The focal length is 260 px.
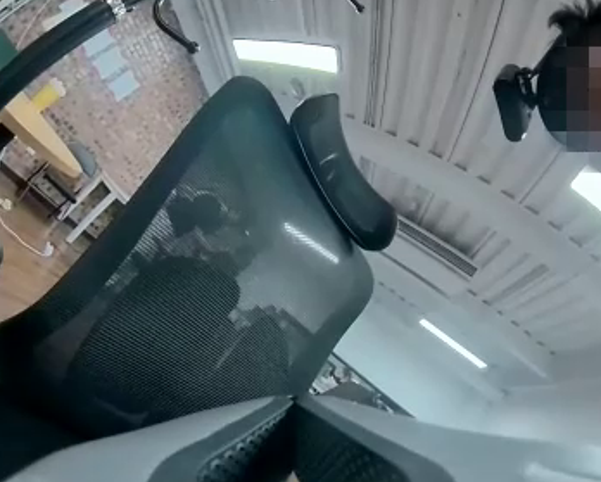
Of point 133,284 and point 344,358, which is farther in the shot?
point 344,358

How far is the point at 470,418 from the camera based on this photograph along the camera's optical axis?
10.355 ft

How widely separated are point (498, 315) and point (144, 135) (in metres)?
4.749

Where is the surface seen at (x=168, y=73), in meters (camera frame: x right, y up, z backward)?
(-1.396, 1.842, -2.377)

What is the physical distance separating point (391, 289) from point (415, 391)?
1669 mm

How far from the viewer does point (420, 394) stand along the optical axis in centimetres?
348.8

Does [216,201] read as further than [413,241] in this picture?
No

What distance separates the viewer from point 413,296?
11.722ft

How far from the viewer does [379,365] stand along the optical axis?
3.777 metres

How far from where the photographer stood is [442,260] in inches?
98.94

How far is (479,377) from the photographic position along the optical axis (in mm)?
3288

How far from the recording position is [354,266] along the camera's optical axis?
0.540 metres

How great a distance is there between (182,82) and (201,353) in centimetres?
321.0

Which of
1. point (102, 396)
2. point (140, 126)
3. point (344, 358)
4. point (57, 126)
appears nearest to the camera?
point (102, 396)

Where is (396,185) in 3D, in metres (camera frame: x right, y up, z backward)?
(1.043, 0.607, -2.747)

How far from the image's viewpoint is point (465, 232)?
2.491 m

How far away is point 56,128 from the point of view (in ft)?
5.777

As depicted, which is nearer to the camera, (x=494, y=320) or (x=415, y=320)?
(x=494, y=320)

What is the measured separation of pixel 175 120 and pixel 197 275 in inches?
123.66

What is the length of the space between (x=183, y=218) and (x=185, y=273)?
2.56 inches

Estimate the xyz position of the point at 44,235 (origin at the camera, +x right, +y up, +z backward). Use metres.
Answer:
(-2.066, 0.079, -1.568)

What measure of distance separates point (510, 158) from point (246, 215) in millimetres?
2235

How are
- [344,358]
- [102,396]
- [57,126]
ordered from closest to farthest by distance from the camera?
[102,396], [57,126], [344,358]
